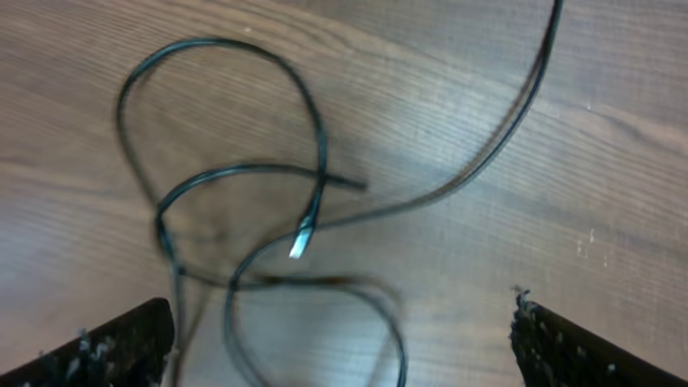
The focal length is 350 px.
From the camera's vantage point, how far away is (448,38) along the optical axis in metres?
0.230

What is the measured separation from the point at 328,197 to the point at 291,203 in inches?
1.04

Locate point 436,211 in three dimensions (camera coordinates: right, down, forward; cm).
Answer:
(6.3, 1.2, 24.1)

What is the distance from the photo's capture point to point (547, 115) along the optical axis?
23.0cm

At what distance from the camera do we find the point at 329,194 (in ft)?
0.805

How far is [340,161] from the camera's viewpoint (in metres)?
0.243

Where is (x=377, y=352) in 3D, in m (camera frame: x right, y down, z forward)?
(0.024, 0.115, 0.254)

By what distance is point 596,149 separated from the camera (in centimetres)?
23.0

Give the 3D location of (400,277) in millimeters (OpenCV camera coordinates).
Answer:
(39, 59, 247)

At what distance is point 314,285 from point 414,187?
100mm

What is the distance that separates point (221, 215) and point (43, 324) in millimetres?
172

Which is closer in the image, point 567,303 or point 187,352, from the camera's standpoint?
point 567,303

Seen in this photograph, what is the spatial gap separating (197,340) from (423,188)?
203 mm

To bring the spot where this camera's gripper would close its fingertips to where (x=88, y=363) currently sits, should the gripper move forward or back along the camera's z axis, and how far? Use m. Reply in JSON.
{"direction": "back", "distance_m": 0.030}

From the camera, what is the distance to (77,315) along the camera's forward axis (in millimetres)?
269

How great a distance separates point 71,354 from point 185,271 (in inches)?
8.28

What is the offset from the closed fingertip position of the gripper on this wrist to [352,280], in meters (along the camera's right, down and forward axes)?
(0.006, 0.028, 0.155)

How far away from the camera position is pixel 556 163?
0.232 metres

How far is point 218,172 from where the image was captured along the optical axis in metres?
0.249

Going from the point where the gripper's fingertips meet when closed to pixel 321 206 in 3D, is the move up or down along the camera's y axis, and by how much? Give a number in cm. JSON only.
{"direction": "up", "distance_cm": 2.5}

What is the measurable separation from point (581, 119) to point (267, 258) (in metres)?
0.234

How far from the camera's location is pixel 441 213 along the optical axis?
24.1 centimetres

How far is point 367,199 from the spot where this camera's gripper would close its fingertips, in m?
0.152

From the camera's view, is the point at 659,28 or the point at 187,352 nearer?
the point at 659,28

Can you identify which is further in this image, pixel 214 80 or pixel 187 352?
pixel 187 352
